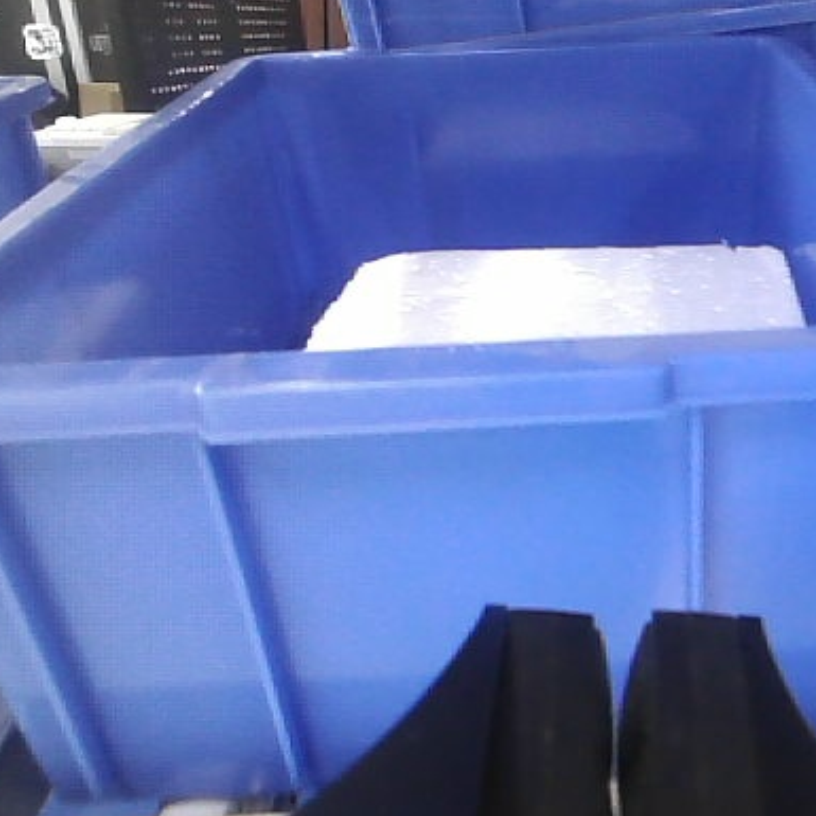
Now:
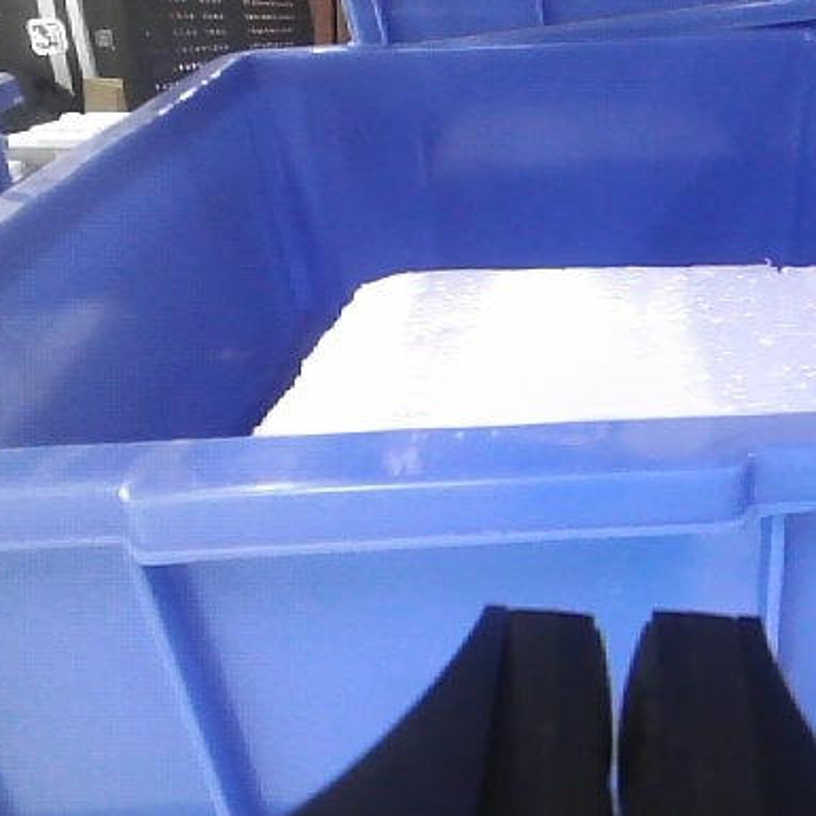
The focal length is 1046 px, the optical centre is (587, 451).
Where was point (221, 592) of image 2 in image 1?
[265, 475]
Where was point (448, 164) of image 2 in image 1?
[438, 158]
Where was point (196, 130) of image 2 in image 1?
[214, 127]
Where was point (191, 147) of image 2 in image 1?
[211, 141]
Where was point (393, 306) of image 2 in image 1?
[391, 280]
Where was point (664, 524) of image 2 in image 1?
[606, 412]
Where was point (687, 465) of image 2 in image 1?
[623, 365]
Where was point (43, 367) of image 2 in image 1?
[99, 322]
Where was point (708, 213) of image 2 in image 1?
[675, 201]
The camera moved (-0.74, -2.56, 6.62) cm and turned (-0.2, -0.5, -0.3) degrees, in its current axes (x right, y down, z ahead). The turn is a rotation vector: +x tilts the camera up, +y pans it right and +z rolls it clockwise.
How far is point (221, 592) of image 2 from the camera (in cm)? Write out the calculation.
In image 1: (265, 475)
Lens distortion: small
With the camera's turn undone = (265, 475) rotated by (0.2, 0.5, 0.3) degrees = (275, 470)
Disparity in y = 470 - 592 = -122 px
Pixels from centre = 470 - 451 = 19 px
Depth = (focal length · move down - pixels from centre · move ahead) / disparity = (1046 · (-2.56) - 19 · 6.62) / (-122) = (-2677.76 - 125.78) / (-122) = -2803.54 / (-122) = 23.0 cm
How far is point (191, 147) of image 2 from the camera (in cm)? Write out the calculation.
In image 1: (211, 141)
Lens distortion: small
With the camera's turn undone = (211, 141) rotated by (0.2, 0.5, 0.3) degrees = (223, 136)
Disparity in x = 223 - 191 = 32 px
Pixels from centre = 223 - 587 = -364 px
Depth = (focal length · move right - pixels from centre · move ahead) / disparity = (1046 · (-0.74) - (-364) · 6.62) / 32 = (-774.04 - (-2409.68)) / 32 = 1635.64 / 32 = 51.1 cm
